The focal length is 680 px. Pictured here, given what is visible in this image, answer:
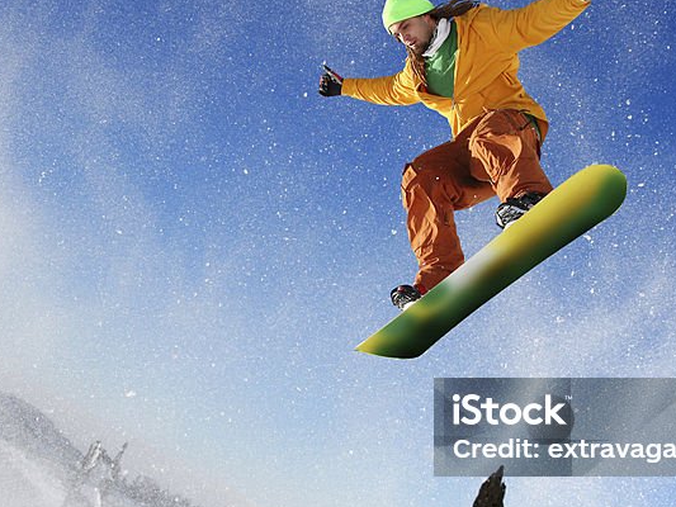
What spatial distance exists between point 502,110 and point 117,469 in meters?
54.7

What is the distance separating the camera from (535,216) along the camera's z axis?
489 cm

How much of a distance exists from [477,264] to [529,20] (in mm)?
2025

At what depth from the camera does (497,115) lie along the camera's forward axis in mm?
5584

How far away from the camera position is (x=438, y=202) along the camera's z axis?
5812 millimetres

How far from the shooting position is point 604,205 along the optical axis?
16.1 ft

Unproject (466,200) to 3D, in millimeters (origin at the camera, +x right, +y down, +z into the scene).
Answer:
(1121, -457, 6029)

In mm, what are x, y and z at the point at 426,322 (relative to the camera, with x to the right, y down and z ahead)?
(713, 557, 5464)

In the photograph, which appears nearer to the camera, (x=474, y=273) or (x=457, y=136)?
(x=474, y=273)

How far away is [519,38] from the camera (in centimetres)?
565

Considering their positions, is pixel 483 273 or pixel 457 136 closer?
pixel 483 273

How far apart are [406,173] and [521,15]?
154 cm

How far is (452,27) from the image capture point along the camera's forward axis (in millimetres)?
5858

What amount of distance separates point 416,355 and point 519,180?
1.67 meters

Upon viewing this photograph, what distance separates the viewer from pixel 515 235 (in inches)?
196

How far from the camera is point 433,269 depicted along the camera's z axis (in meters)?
5.65

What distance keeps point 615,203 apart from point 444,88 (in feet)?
6.03

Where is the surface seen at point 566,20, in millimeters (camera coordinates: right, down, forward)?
(1763, -1795, 5421)

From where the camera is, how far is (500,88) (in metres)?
5.78

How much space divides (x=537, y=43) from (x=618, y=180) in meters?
1.44
